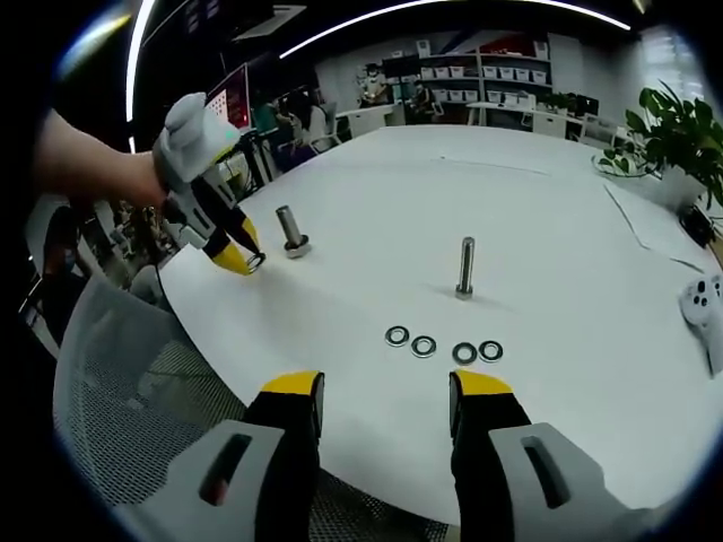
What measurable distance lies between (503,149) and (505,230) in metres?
0.448

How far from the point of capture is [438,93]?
4.123m

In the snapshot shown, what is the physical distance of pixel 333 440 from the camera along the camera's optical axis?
0.132 meters

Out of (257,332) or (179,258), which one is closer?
(257,332)

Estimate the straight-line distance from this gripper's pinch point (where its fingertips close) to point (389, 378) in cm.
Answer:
4.5

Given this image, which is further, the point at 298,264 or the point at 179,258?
the point at 179,258

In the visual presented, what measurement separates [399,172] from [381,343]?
1.328 ft

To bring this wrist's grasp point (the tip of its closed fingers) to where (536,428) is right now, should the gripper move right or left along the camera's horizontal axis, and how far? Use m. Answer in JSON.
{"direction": "right", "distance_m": 0.041}

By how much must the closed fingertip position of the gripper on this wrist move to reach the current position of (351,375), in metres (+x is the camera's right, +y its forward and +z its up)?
(-0.031, 0.043, -0.027)

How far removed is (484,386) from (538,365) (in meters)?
0.096

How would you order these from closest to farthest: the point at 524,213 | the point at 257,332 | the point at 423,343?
the point at 423,343 < the point at 257,332 < the point at 524,213

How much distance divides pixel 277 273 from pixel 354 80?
5.399 m

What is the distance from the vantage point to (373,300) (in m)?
0.225

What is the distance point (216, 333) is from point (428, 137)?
84.4 cm

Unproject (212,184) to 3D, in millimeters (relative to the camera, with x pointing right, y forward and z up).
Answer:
(-189, 215, 98)

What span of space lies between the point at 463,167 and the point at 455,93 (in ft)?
17.353

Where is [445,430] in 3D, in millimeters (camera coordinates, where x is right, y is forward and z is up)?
(45, 125, -106)

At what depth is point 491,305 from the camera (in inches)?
7.61

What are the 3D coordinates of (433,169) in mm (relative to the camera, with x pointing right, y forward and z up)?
(119, 470, 212)

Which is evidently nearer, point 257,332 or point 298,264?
point 257,332

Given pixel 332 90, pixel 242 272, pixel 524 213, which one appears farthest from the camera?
pixel 332 90

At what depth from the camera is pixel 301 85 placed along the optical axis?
146.29 inches

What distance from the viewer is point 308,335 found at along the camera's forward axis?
20.7 centimetres

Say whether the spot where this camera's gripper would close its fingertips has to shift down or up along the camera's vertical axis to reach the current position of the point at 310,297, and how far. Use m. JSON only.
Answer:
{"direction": "up", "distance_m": 0.025}

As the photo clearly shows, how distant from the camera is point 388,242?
0.963 ft

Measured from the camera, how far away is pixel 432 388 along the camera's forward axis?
0.151 meters

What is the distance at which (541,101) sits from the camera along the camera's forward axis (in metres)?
2.030
